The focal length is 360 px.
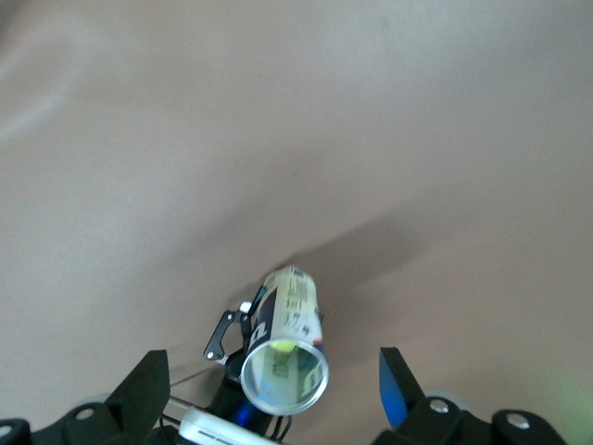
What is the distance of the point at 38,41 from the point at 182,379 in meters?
0.51

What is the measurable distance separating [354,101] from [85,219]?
39.9cm

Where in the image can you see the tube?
[284,357]

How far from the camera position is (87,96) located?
447mm

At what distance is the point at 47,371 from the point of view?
0.59 metres

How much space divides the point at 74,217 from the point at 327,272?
1.195 ft

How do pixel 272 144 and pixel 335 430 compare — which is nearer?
pixel 272 144

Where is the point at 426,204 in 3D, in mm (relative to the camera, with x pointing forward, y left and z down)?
(468, -167, -26)

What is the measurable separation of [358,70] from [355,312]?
0.33m

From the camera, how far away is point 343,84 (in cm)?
42.7

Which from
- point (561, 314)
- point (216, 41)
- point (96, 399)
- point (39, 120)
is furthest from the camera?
point (96, 399)

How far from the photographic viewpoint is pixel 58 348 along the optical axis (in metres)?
0.58

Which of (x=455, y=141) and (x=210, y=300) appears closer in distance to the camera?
(x=455, y=141)

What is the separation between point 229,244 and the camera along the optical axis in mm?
503

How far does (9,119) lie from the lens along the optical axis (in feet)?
1.49

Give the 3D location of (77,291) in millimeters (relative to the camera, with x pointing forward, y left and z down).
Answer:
(539, 336, 103)

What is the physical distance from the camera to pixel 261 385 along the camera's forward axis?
1.123 feet

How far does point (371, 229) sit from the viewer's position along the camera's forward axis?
484 mm
